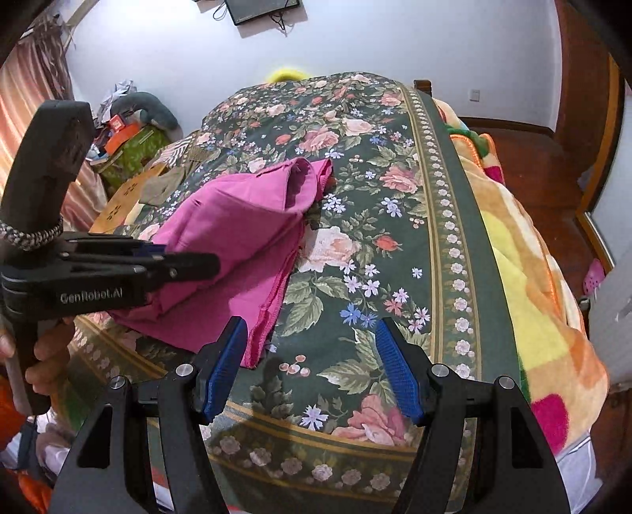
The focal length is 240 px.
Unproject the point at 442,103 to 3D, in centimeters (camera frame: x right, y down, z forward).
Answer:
(27.2, -32.3, 36.6)

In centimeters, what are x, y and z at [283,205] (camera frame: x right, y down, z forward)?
(-2.3, -5.1, 21.5)

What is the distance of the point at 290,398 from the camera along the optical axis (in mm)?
122

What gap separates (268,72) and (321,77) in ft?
2.669

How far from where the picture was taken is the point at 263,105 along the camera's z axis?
0.613 m

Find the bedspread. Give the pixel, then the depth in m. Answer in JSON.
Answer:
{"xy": [395, 222], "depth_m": 0.229}

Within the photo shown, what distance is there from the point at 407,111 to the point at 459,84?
139.9 cm

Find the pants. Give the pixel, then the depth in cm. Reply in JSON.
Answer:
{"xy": [245, 222], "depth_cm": 17.6}

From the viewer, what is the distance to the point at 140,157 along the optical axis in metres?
1.233

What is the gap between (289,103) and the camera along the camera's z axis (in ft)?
1.923

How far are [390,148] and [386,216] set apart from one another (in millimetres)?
149

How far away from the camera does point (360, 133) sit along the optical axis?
0.356 metres

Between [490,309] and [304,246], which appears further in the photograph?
[304,246]

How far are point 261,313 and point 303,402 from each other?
71 millimetres

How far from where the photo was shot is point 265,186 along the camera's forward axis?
227 mm

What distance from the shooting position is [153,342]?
0.154 m

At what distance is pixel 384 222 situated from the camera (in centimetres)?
23.0

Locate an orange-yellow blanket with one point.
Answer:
(525, 277)

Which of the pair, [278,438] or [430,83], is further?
[430,83]
